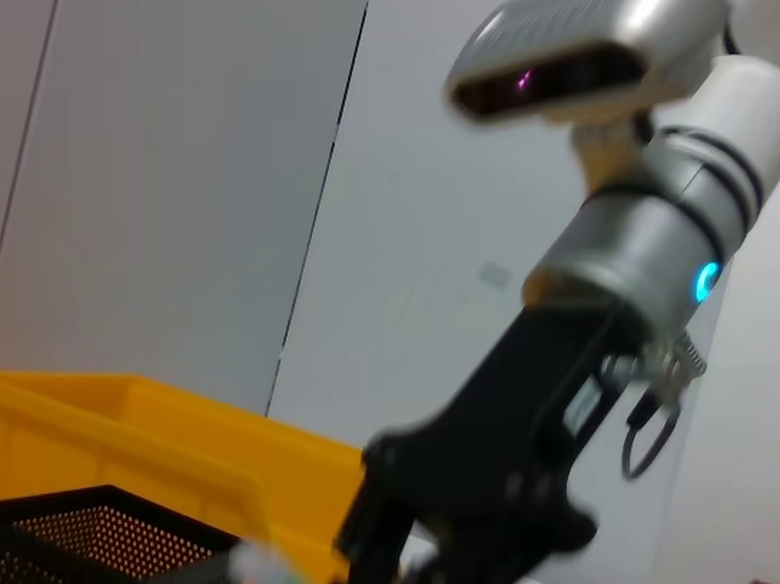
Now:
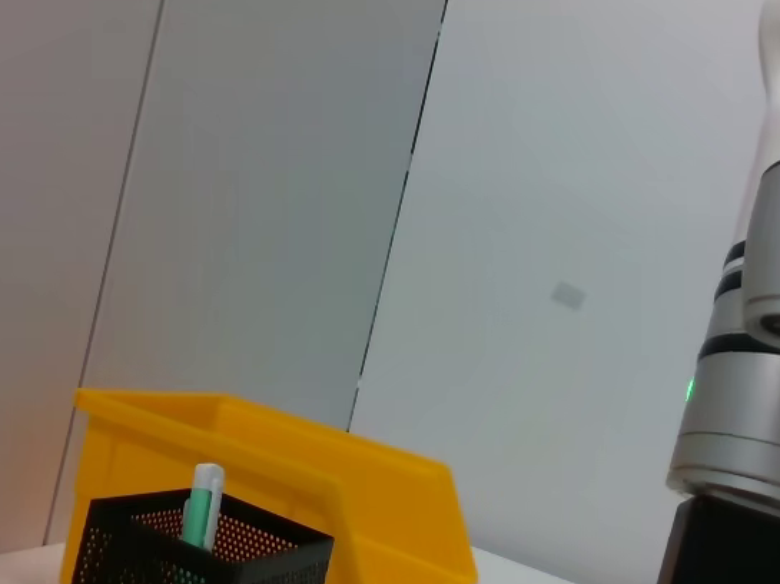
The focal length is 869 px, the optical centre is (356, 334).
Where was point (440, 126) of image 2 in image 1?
[368, 95]
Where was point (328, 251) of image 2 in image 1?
[250, 222]
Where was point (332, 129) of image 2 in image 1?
[256, 93]
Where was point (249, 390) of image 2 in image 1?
[163, 368]
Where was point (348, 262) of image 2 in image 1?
[271, 235]
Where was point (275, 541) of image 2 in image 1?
[186, 546]
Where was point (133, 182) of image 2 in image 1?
[34, 141]
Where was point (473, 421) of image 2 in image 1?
[396, 401]
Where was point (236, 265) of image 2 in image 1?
[150, 235]
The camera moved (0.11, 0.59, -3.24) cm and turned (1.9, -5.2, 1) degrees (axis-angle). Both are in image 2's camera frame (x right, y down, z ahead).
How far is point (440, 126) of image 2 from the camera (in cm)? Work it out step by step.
Same point in image 1: (368, 95)
Lens distortion: small
Corrected for the turn = (368, 95) rotated by (-1.9, 5.2, -1) degrees = (443, 124)
Disparity in x = 443 - 440 = 3 px, too small to triangulate
Depth ≈ 95.4 cm
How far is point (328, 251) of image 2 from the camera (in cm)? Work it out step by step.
Same point in image 1: (250, 222)
Lens distortion: small
Corrected for the turn = (250, 222) rotated by (-1.9, 5.2, -1) degrees = (328, 253)
Disparity in y = 253 - 251 = 2 px, too small to triangulate
Depth ≈ 84.2 cm
